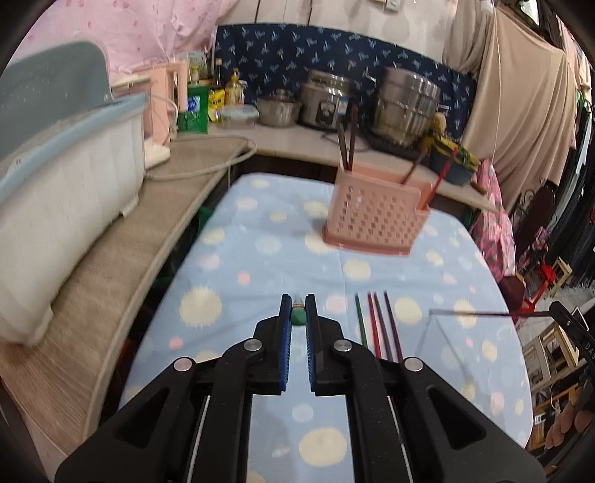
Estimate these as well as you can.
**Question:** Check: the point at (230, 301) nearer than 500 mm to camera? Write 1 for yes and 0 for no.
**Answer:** 1

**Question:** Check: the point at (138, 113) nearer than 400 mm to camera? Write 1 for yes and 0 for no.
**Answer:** 1

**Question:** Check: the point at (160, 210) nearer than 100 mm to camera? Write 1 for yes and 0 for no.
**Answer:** 0

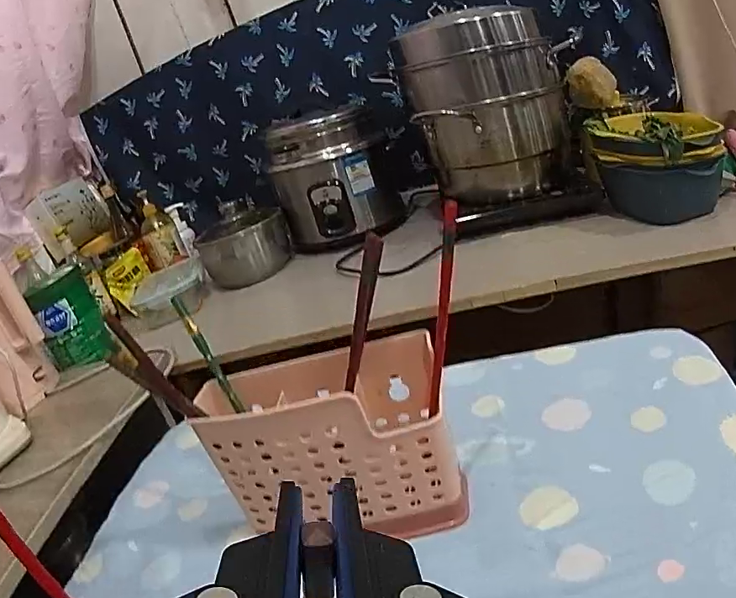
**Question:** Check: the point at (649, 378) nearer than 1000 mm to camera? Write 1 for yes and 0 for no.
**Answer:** 1

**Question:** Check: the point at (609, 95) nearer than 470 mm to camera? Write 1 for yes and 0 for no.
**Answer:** 0

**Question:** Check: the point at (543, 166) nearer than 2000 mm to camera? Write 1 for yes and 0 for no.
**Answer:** 1

